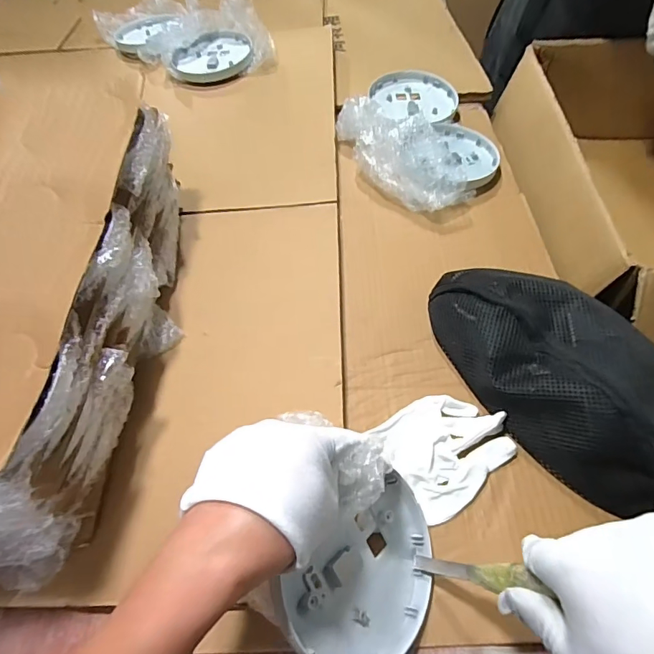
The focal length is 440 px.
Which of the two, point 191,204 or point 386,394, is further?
point 191,204

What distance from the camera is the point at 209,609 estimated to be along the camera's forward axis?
0.688 feet

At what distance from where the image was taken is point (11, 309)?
12.45 inches

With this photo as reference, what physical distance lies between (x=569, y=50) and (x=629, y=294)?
49.2 centimetres

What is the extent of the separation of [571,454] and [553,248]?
10.30 inches

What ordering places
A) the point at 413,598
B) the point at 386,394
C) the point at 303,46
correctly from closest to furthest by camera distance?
the point at 413,598, the point at 386,394, the point at 303,46

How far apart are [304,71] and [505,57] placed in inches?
14.97

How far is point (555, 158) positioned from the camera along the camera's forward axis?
0.552 meters

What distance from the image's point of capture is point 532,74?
64.4 centimetres

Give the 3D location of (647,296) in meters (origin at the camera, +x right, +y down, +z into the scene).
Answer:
(0.318, -0.030, 0.434)

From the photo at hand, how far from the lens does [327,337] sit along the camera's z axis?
0.442 meters

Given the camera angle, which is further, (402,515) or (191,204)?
(191,204)

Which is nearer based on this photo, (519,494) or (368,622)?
(368,622)

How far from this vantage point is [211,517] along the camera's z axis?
0.235 m

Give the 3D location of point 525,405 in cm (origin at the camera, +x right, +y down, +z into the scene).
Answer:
(17.8, 7.0, 39.3)

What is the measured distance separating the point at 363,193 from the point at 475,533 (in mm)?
430

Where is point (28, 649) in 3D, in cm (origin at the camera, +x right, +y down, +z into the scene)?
(-22.0, 23.7, 32.3)

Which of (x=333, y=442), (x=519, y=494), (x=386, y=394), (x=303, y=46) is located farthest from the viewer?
(x=303, y=46)

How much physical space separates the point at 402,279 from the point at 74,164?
0.351 m

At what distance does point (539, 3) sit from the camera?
0.708 meters

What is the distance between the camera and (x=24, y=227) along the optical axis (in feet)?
1.193

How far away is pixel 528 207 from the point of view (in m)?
0.572

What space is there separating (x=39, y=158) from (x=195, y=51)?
1.510 feet
